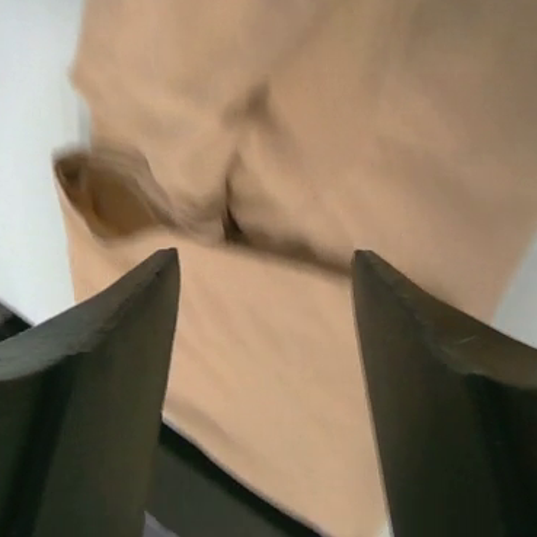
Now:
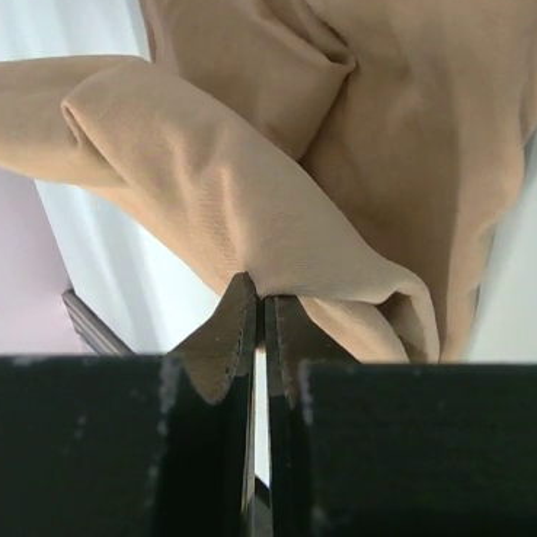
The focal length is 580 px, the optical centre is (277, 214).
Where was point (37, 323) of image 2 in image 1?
out of view
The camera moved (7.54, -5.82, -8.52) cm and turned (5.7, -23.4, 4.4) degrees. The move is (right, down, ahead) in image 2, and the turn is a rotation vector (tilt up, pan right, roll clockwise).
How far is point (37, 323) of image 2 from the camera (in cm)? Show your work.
In image 1: out of view, so can't triangulate
Depth by eye ≈ 85.7 cm
